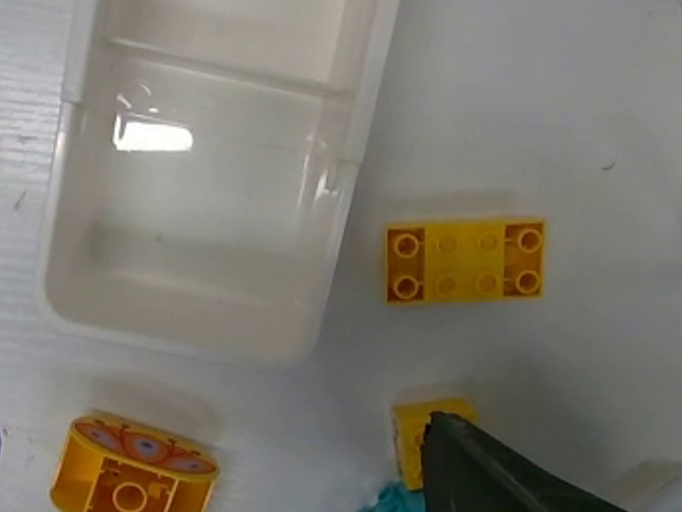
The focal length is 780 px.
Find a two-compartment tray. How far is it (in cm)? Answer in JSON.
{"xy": [91, 283], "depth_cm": 30.1}
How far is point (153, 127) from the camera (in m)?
0.30
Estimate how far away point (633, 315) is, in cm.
32.5
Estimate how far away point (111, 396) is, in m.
0.33
